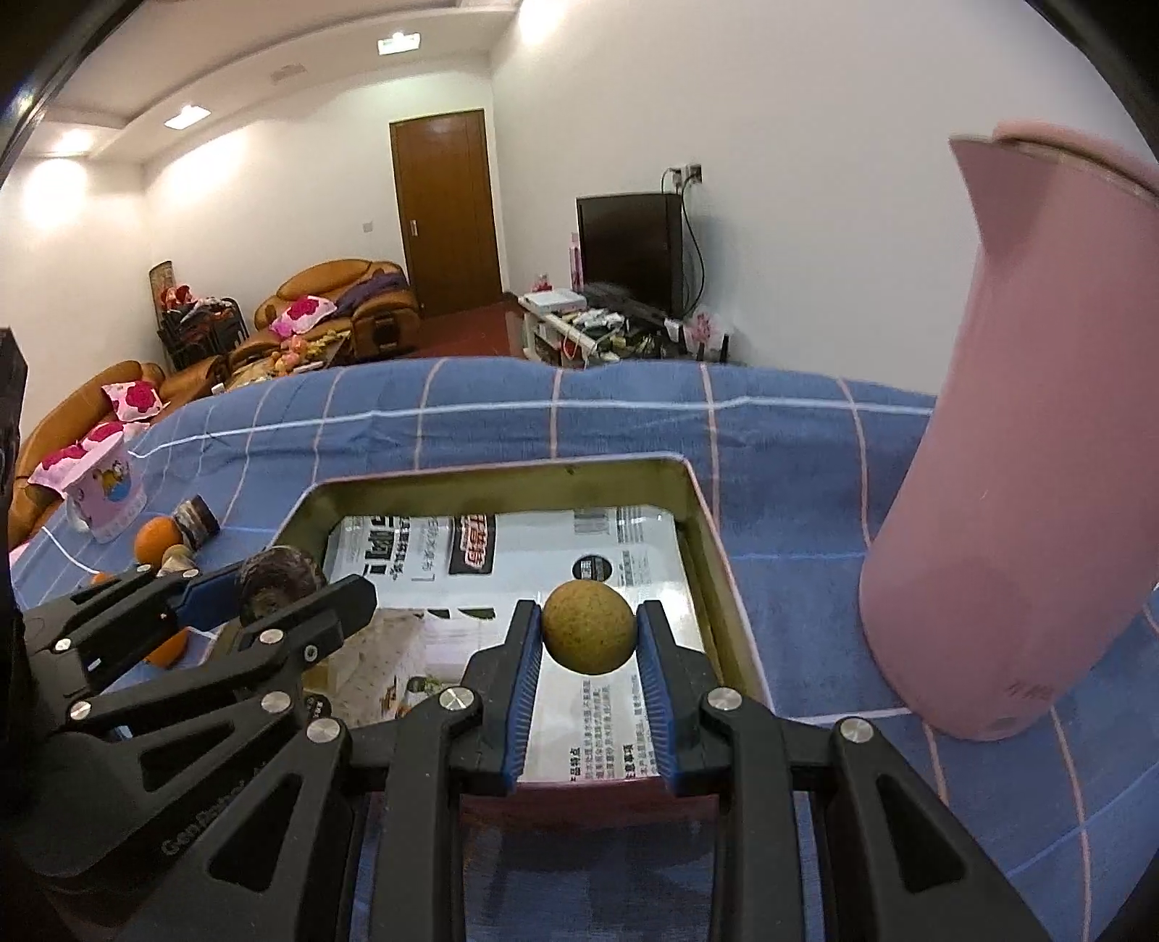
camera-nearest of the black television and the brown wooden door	The black television.
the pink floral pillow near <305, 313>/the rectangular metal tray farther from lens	The pink floral pillow.
